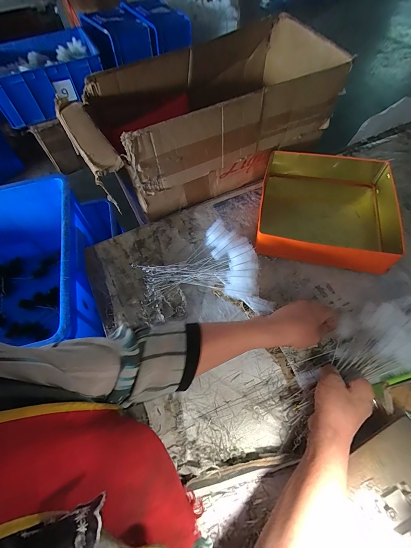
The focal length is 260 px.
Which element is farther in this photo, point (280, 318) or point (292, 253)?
point (292, 253)

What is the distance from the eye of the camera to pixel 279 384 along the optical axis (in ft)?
1.340

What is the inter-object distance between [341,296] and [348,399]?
0.692 ft

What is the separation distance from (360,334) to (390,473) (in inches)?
7.37

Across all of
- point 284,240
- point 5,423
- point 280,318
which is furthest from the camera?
point 284,240

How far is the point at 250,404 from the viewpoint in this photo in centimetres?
39.5

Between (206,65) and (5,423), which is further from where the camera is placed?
(206,65)

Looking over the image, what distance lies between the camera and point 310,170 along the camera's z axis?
601 mm

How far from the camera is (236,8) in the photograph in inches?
70.44

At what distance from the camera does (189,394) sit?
0.402m

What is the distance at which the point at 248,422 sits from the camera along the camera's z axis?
38.3cm

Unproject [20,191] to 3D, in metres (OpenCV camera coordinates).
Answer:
(-0.432, -0.194, 0.601)

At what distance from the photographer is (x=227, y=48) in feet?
1.968

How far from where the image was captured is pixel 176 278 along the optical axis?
47.4 cm

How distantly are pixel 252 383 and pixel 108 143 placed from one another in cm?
49.9

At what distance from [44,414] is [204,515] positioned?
274 mm

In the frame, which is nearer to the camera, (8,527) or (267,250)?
(8,527)

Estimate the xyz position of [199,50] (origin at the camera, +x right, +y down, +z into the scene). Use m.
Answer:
(-0.012, -0.486, 0.558)

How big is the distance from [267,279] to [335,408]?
0.792ft

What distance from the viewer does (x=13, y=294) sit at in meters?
0.680

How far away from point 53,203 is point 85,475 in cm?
63.9

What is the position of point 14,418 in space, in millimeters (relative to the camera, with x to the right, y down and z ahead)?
(-128, 97, 172)

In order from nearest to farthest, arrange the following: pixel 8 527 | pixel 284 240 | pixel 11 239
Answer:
pixel 8 527 → pixel 284 240 → pixel 11 239
